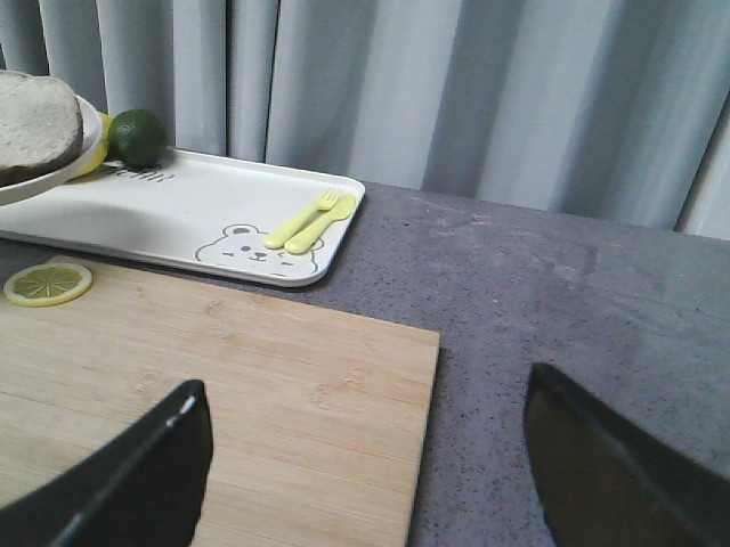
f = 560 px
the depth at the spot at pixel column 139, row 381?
13.8 inches

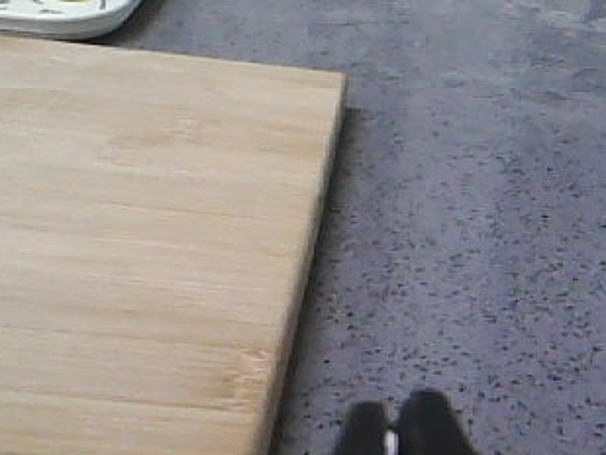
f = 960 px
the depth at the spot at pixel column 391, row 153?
14.8 inches

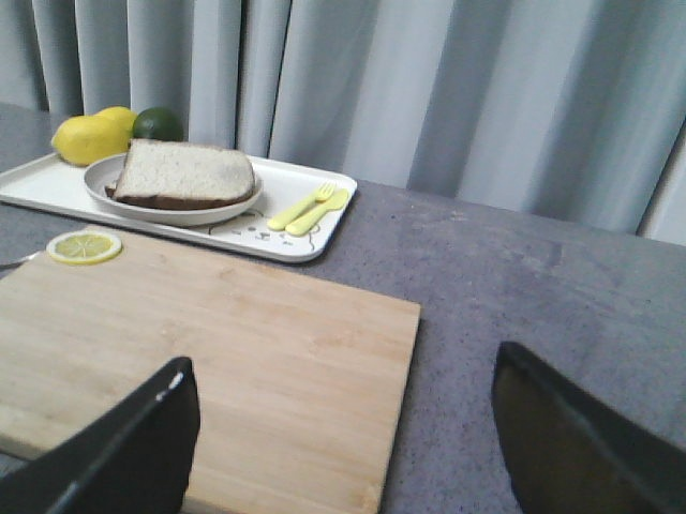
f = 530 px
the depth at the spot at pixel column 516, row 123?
29.3 inches

